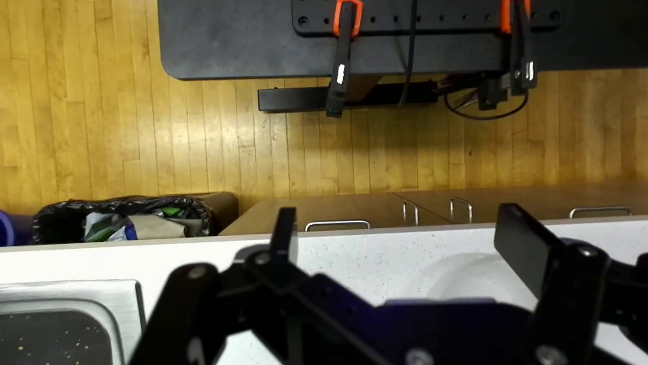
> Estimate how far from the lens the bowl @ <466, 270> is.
Roughly 48.1 centimeters.
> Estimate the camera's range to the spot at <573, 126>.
135.4 centimeters or so.
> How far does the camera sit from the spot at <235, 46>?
I'd say 41.3 centimeters.
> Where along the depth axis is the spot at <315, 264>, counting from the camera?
The spot at <315, 264> sits about 48.0 centimeters away.
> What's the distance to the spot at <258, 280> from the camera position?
Its depth is about 10.4 centimeters.
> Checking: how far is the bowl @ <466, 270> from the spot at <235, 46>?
approx 39.6 centimeters
